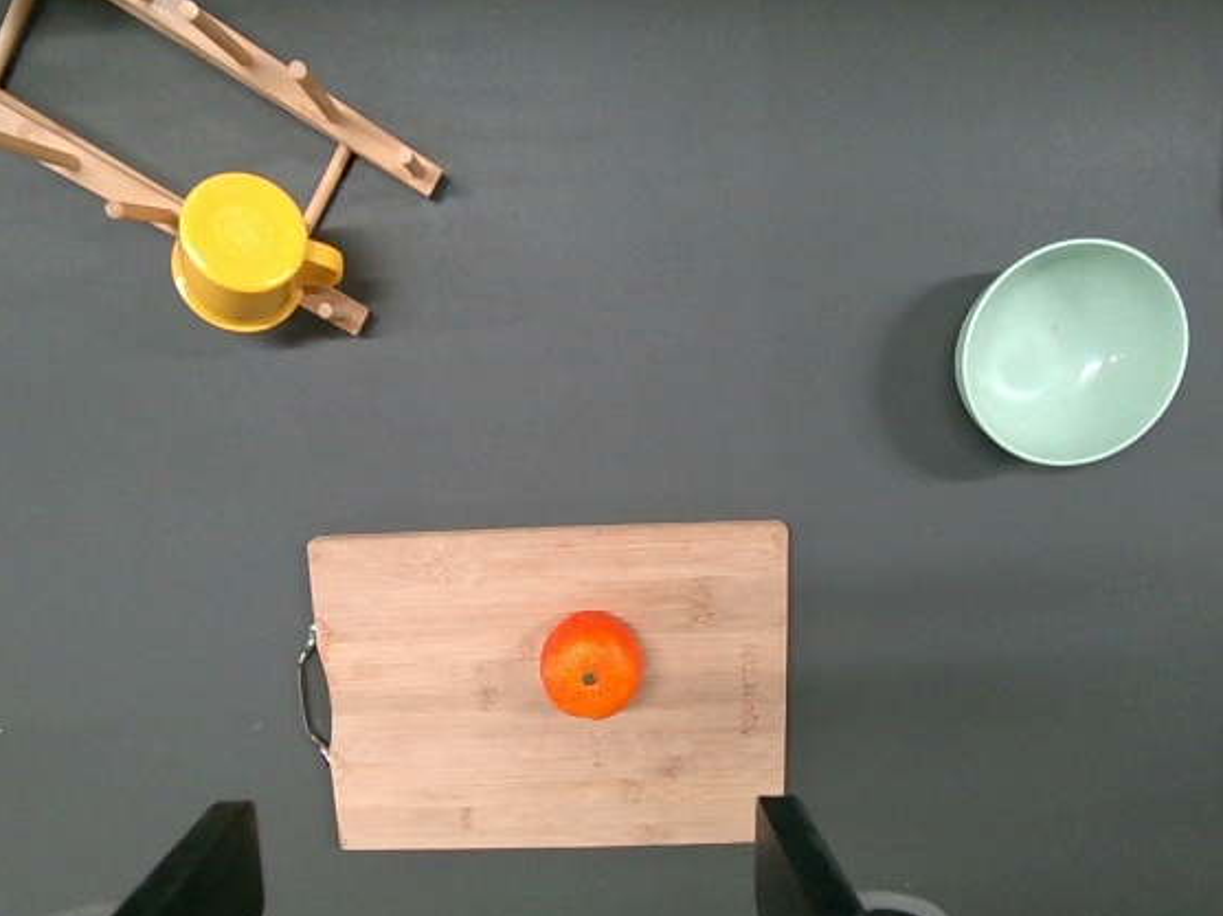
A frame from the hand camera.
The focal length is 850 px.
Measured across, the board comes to 32.6 cm.
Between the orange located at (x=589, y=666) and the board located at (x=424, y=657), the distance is 13.4 cm.
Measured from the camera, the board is 60.6 cm away.
